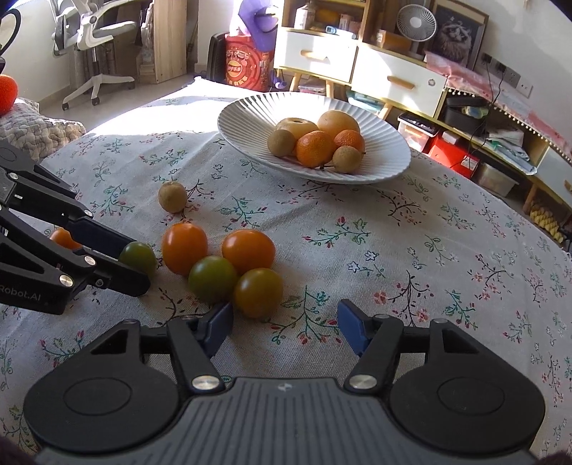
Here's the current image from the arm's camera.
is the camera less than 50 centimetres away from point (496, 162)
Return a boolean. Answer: false
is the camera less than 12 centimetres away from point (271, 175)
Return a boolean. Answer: false
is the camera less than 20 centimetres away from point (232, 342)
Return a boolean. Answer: true
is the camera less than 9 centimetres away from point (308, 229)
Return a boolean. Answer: false
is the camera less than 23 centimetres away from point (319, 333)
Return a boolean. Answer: true
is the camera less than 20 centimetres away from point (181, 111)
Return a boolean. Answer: false
